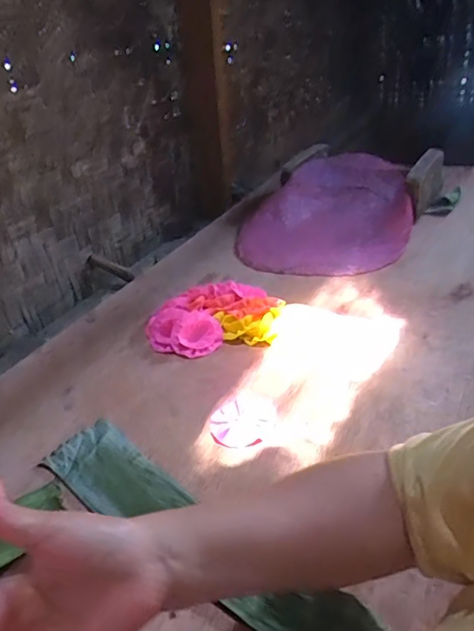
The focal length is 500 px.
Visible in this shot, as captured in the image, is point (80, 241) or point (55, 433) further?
point (80, 241)

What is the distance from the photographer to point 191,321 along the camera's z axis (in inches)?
28.99

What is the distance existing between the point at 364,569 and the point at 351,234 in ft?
2.42

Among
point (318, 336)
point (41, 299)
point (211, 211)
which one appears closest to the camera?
point (318, 336)

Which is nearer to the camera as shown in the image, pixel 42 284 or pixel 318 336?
pixel 318 336

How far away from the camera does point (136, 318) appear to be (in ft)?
2.90

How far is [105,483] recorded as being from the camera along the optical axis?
55.0 centimetres

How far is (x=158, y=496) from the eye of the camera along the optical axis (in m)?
0.52

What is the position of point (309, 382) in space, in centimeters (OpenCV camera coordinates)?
(9.4, 8.6, 64.1)

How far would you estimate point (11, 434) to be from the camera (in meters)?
0.63

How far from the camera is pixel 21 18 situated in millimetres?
797

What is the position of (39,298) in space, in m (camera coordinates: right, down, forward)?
(-0.391, -0.035, 0.985)

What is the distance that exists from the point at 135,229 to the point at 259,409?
713mm

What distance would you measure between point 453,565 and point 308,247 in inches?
29.08

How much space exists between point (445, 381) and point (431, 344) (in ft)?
0.24

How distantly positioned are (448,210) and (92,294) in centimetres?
76.7

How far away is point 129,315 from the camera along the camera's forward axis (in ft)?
2.88

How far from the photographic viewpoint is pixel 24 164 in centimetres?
91.4

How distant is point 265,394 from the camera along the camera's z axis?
63.1 cm

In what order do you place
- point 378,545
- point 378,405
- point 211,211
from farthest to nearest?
point 211,211 > point 378,405 > point 378,545

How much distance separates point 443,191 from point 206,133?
2.232 feet

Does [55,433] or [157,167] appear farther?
[157,167]

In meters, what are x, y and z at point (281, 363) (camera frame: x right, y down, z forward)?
(0.062, 0.067, 0.695)
